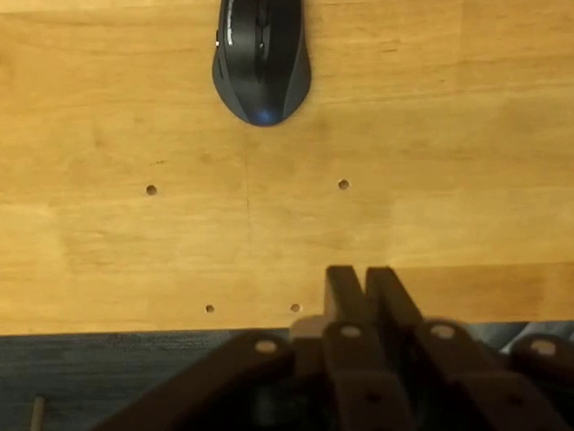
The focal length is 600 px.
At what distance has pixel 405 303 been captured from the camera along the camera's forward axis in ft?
0.478

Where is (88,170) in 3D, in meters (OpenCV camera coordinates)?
(-0.161, -0.037, 0.478)

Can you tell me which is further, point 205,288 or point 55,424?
point 55,424

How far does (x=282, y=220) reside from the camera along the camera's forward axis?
0.504 meters

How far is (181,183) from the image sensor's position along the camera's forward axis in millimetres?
486

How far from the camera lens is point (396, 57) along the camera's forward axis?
0.444 m

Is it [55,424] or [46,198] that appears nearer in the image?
[46,198]

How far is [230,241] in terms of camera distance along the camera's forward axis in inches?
20.21

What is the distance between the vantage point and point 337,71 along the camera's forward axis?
1.464 ft

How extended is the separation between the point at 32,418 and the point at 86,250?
1.268 m

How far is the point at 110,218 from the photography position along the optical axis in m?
0.499

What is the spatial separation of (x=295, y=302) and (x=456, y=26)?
264 mm

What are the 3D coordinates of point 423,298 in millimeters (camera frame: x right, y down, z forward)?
(122, 75, 545)

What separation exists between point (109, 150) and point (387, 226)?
0.774 ft

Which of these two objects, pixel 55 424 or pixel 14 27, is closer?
pixel 14 27

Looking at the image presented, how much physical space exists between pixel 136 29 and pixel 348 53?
15.3cm

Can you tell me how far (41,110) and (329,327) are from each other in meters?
0.394

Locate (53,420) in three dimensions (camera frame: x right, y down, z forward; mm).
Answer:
(-658, 579, 1636)

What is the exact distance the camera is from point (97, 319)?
1.817 feet

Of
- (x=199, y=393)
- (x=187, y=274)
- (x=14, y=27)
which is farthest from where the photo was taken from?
(x=187, y=274)

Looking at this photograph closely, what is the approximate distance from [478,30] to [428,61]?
38 mm

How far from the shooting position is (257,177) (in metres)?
0.485

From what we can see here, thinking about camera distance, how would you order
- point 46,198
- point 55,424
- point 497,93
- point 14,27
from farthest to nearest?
1. point 55,424
2. point 46,198
3. point 497,93
4. point 14,27
